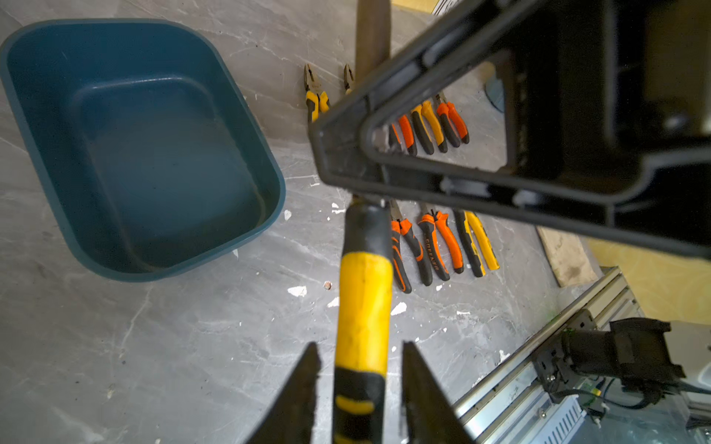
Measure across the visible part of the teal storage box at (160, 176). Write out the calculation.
Real size ~ 24.7 cm
Endpoints: (91, 19), (199, 265)
Size in the image = sqrt((199 - 91)**2 + (265 - 19)**2) = 269 px
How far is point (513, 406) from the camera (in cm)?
36.0
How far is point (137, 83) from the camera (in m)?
0.290
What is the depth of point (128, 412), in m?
0.207
